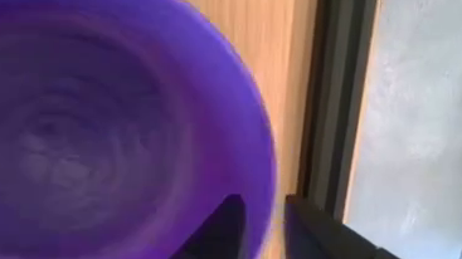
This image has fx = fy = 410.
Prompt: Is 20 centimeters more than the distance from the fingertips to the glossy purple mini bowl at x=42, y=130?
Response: yes

